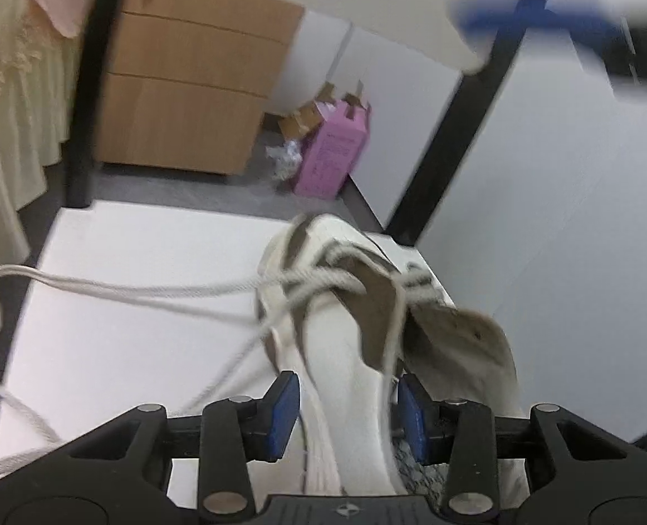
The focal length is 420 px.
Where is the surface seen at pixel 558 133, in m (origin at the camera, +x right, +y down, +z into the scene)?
(0.405, -0.231, 0.622)

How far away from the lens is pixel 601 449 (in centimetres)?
6.5

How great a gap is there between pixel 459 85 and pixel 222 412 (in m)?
0.360

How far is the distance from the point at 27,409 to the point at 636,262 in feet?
2.285

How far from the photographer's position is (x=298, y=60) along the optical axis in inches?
52.83

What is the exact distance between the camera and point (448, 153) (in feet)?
1.230

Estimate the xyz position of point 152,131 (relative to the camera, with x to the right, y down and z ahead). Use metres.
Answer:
(-0.416, -0.319, 0.917)

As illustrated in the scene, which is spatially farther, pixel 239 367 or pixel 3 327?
pixel 3 327

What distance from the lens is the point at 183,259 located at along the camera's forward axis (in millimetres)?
292

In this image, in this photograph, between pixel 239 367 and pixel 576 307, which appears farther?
pixel 576 307

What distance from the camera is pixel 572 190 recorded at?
59.8 centimetres

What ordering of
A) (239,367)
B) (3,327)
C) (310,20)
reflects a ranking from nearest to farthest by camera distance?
(239,367), (3,327), (310,20)

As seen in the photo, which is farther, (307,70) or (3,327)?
(307,70)

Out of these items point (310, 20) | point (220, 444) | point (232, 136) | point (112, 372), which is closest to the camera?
point (220, 444)

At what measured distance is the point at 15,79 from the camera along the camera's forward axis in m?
0.446

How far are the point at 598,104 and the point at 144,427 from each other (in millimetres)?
741

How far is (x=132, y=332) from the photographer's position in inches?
8.96

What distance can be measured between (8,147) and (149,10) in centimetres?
43.4

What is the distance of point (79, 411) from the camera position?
6.97 inches

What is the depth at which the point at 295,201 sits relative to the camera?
120.2 centimetres

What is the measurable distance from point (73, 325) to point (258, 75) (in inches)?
33.18

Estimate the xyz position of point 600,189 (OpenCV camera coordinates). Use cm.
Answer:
(43.5, -12.2, 54.8)

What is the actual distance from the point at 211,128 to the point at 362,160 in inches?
17.76
